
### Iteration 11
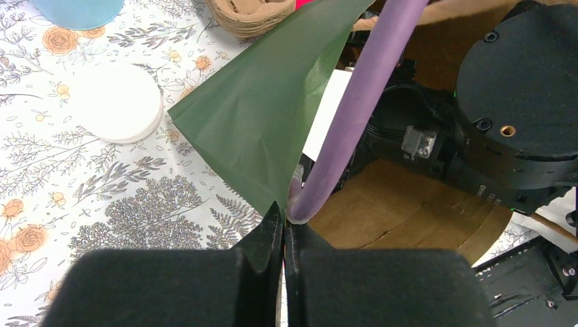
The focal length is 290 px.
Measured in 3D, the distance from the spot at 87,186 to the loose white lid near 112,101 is 10.4 centimeters.

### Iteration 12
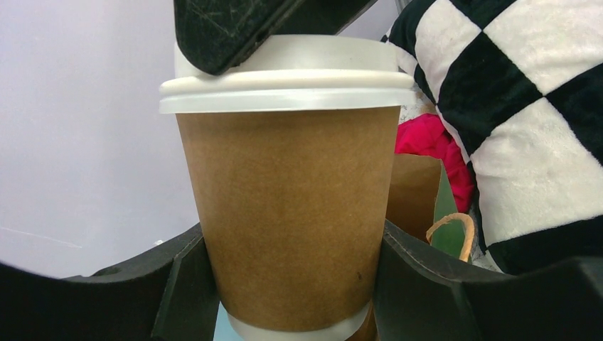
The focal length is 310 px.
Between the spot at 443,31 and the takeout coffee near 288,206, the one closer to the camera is the takeout coffee near 288,206.
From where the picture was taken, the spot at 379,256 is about 11.2 centimeters away.
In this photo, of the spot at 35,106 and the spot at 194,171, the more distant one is the spot at 35,106.
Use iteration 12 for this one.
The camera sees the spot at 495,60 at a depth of 42.0 centimeters.
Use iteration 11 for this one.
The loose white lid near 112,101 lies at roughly 33.4 centimeters from the camera.
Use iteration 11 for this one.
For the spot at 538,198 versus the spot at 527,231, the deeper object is the spot at 527,231.
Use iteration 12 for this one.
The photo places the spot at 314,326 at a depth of 10.1 centimeters.
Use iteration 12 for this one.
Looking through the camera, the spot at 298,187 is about 8.1 centimeters away.
